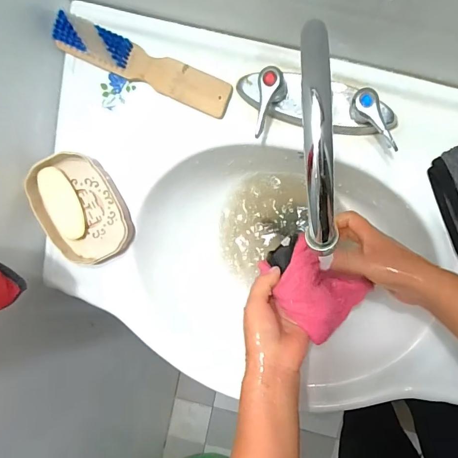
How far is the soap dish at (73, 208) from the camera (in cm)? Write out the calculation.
Opposite edges: (49, 156), (109, 260)
Physical size parallel to the image plane ≈ 14.9 cm
Size in the image = √((109 - 49)² + (260 - 156)²) = 120 px
Focal length ≈ 370 px
Distance = focal length × physical size / size in the image = 370 × 14.9 / 120 = 45.9 cm
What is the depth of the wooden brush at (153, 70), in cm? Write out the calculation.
Opposite edges: (53, 24), (229, 103)
Physical size parallel to the image plane ≈ 22.0 cm
Size in the image = √((229 - 53)² + (103 - 24)²) = 193 px
Distance = focal length × physical size / size in the image = 370 × 22.0 / 193 = 42.2 cm
